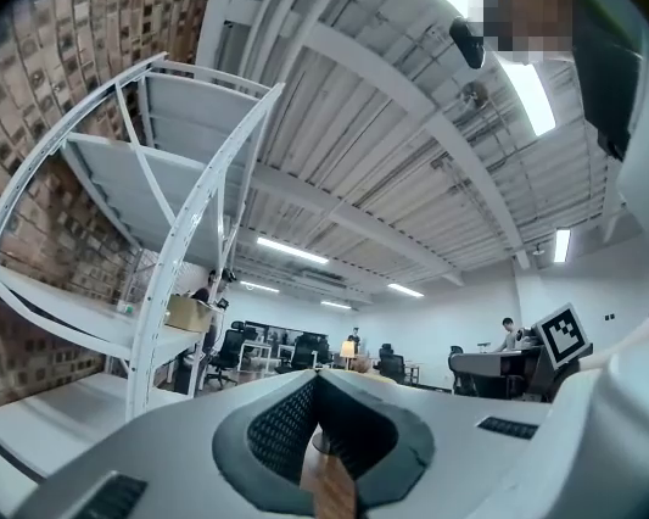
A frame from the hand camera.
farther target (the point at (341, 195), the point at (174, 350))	point at (341, 195)
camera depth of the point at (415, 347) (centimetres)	436
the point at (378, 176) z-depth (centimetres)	221
